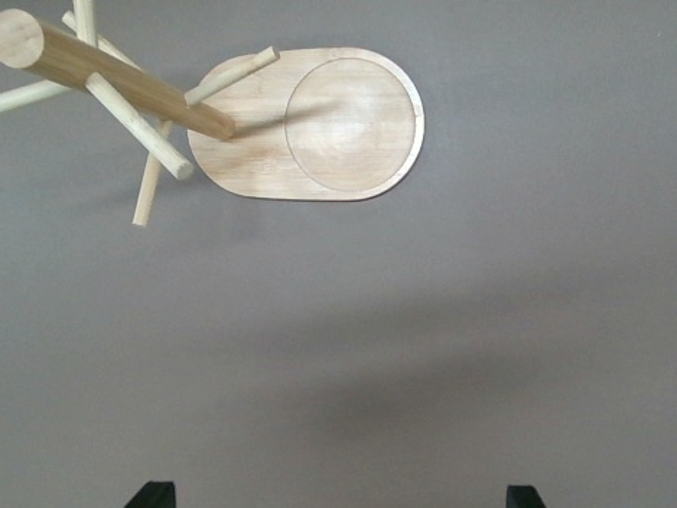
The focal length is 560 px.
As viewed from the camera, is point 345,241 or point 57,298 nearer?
point 345,241

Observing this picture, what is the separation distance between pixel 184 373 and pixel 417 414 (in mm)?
237

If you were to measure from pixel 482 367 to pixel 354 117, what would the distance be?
0.873 ft

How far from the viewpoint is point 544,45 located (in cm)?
49.8

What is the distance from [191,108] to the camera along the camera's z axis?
0.420m

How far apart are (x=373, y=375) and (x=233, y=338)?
0.143 metres

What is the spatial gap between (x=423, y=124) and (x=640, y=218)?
22.0 cm

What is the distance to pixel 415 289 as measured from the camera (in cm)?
53.2

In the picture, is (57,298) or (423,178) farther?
(57,298)

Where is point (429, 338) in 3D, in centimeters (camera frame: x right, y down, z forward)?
(8.8, 8.2, 53.5)

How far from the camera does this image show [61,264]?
567 millimetres

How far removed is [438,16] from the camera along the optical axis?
50.7 cm

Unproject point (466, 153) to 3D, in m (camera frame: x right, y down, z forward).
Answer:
(0.119, -0.092, 0.515)

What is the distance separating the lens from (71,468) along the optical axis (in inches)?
23.14

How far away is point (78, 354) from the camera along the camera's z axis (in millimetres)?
575

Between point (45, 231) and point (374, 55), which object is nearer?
point (374, 55)

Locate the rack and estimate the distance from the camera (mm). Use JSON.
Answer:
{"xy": [309, 126], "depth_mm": 520}

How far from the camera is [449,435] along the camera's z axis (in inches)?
21.36
